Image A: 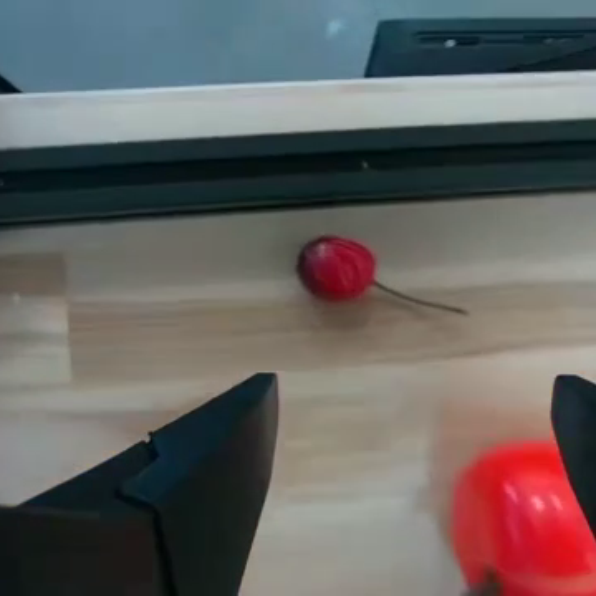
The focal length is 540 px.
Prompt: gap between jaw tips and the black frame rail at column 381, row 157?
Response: Roughly 81 millimeters.

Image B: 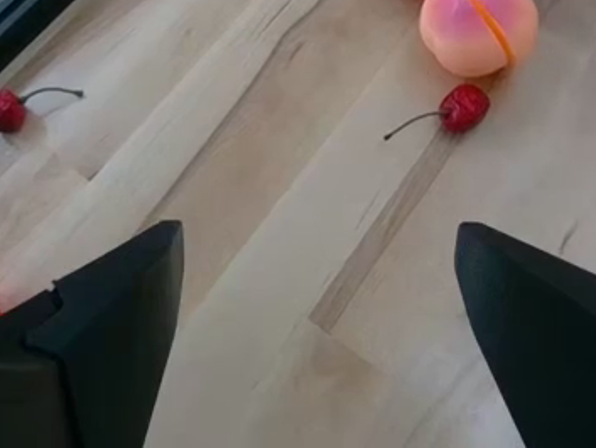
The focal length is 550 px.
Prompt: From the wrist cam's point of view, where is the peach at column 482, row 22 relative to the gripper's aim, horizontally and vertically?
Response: 88 millimeters right and 24 millimeters up to line up with the peach at column 482, row 22.

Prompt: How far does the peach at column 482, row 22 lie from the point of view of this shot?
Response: Roughly 255 millimeters.

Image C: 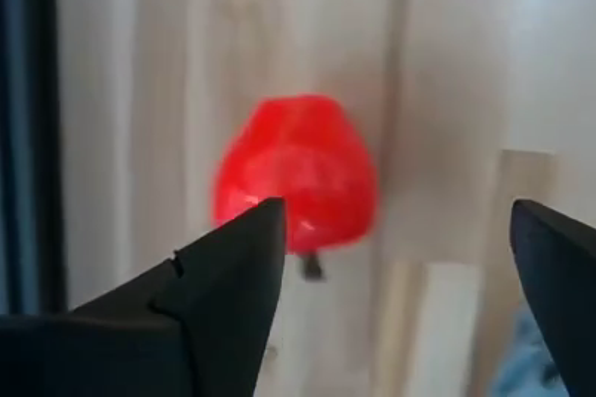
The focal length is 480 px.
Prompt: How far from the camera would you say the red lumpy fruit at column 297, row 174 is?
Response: The depth is 157 millimeters.

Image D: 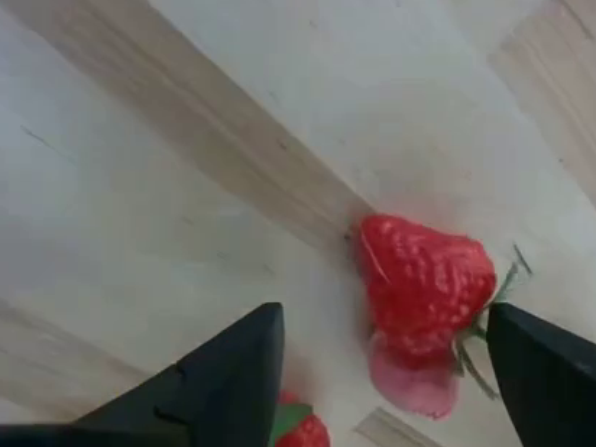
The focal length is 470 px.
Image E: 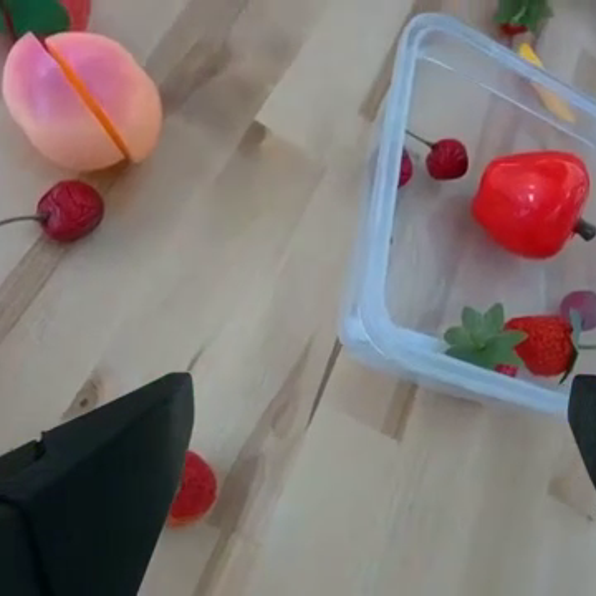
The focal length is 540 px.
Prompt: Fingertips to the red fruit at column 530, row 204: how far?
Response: It's 197 millimeters.

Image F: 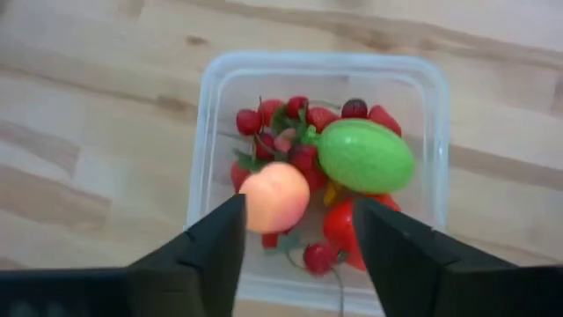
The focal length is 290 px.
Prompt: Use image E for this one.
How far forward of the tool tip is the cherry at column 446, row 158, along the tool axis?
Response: Close to 201 millimeters.

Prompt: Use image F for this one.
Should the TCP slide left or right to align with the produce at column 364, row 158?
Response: Hmm, right.

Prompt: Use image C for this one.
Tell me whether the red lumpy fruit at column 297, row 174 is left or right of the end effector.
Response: The red lumpy fruit at column 297, row 174? left.

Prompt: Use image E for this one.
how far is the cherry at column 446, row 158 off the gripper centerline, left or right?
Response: 48 millimeters right to line up with the cherry at column 446, row 158.

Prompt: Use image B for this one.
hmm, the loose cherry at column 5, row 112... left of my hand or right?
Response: Confirmed: left.

